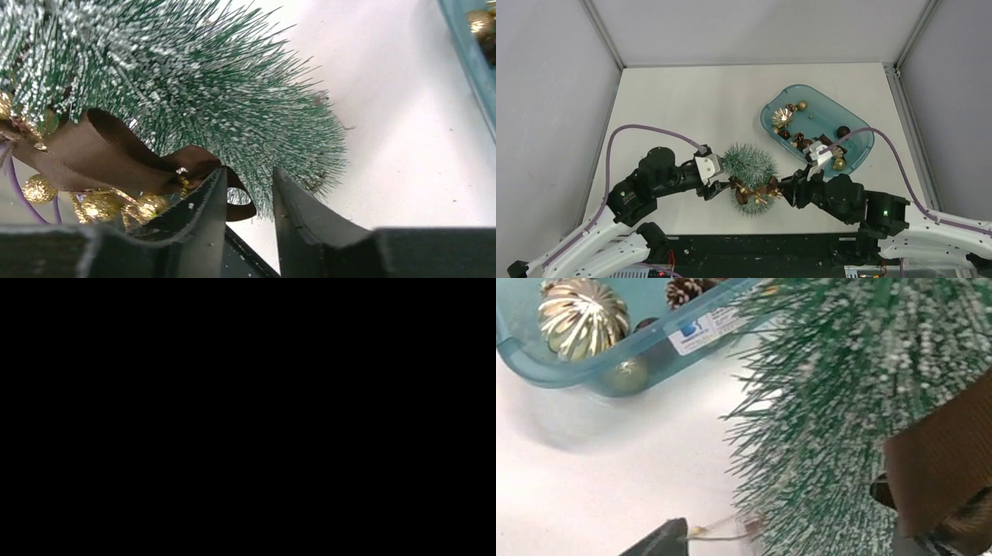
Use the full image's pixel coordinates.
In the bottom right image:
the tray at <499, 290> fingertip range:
44.5 cm
